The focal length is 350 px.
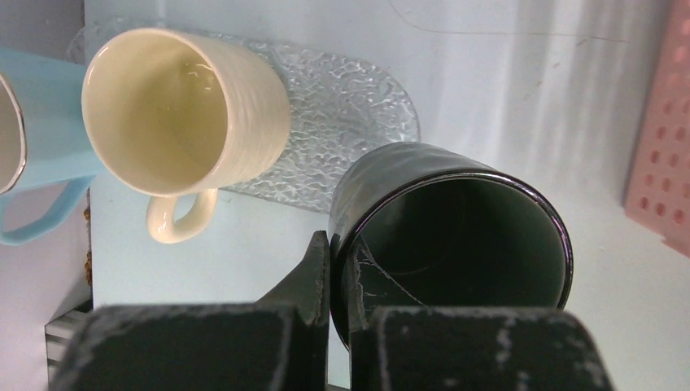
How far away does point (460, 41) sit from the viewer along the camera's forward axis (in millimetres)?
237

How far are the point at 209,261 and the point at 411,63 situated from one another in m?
0.231

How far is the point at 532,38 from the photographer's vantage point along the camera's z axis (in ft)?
0.754

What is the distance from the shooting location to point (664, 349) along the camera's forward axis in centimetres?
26.1

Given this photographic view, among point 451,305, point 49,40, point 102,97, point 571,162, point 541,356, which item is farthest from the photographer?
point 49,40

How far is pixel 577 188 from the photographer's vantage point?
24.6 centimetres

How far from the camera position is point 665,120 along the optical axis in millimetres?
204

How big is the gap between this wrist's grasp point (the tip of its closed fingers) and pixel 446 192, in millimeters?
69

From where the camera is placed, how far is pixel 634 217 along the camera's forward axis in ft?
0.752

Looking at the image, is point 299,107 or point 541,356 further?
point 299,107

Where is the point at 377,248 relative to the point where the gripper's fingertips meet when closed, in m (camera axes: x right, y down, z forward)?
(0.018, 0.008, 0.034)

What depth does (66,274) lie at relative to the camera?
36.1cm

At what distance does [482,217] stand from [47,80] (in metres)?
0.242

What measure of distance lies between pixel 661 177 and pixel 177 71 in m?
0.319

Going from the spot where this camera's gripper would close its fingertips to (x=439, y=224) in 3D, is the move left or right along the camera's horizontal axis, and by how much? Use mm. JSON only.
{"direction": "right", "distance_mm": 51}

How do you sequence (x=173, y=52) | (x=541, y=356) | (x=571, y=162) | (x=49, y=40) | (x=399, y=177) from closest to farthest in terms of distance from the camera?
(x=541, y=356), (x=399, y=177), (x=173, y=52), (x=571, y=162), (x=49, y=40)

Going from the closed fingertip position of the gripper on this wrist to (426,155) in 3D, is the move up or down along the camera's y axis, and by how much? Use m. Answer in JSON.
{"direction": "up", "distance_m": 0.036}

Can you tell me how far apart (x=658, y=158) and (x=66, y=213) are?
15.30 inches

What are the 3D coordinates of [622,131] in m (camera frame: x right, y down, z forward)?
(0.186, -0.043, 0.234)

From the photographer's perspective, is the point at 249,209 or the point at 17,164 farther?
the point at 249,209

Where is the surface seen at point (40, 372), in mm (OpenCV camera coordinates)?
(-318, 182, 359)

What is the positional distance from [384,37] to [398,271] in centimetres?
16.2

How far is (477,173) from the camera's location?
114 millimetres

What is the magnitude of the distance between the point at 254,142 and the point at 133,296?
227 mm

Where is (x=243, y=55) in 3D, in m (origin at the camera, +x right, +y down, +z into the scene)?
(-0.066, -0.090, 0.223)

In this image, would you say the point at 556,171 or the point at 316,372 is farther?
the point at 556,171

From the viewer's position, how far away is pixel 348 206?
13.3cm
